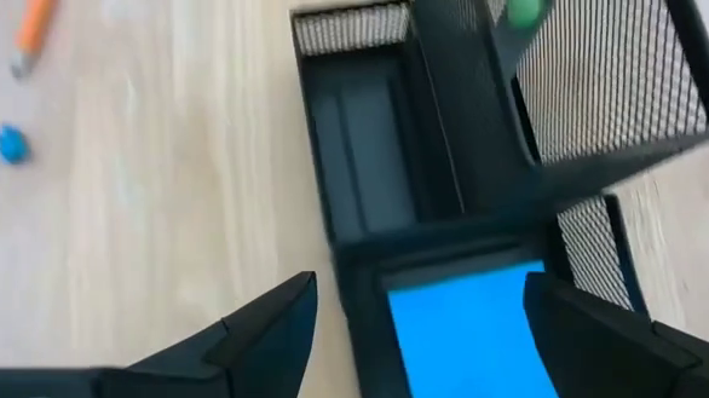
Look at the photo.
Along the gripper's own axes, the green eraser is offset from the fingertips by four centimetres to the right, seven centimetres up and five centimetres forward.
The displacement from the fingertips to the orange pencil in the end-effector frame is eighteen centimetres to the left, seven centimetres up and eleven centimetres forward.
